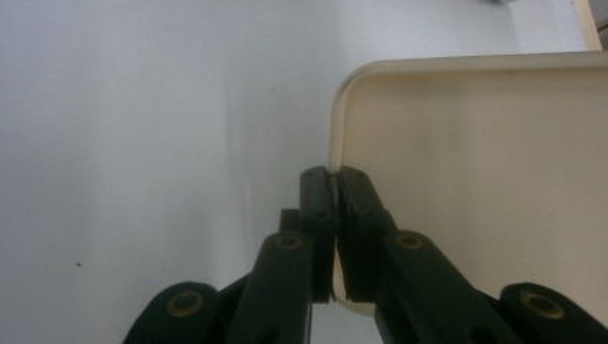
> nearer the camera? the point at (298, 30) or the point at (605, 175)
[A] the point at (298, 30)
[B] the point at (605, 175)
B
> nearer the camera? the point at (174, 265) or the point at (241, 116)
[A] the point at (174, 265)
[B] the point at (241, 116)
A
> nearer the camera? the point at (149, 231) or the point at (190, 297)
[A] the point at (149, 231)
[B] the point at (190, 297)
B
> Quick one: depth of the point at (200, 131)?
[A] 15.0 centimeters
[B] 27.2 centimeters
A
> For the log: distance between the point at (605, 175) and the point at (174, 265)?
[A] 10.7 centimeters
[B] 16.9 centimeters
B
